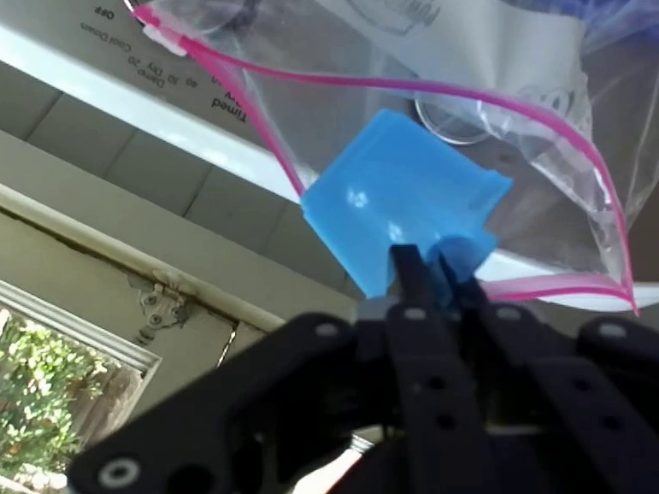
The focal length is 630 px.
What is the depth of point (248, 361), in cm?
11.0
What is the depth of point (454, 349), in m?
0.113
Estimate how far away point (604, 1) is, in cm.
31.2
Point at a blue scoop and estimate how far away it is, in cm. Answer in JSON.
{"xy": [393, 179], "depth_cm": 17.6}
